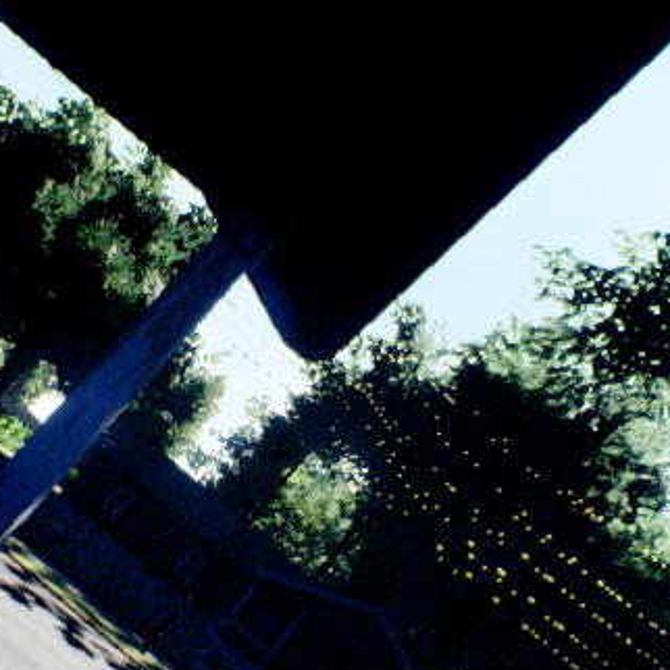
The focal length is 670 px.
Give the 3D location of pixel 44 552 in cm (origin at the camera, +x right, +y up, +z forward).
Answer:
(-909, -681, 1902)

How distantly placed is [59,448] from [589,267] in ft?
49.3

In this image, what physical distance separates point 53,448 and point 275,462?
62.0 meters

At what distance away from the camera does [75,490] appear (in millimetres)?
32166

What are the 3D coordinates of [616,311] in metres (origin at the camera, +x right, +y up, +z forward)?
(5.97, 0.33, 16.10)

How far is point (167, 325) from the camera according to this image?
9.50 feet

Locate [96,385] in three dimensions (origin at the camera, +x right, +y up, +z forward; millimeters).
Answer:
(-1022, -219, 2739)

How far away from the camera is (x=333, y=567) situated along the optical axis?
2799 inches

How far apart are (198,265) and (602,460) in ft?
170

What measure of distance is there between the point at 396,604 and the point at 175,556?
36.2 m

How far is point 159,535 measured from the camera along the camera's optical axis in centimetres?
3263

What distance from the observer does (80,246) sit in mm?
37216

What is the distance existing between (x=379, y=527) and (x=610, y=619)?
15730 mm

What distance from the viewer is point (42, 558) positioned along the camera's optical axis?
1840cm

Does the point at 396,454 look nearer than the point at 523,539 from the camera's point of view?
No

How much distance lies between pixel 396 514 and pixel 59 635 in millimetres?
35399

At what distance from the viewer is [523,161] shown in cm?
192

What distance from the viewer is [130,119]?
3.20 m

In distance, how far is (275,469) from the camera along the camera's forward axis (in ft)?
206
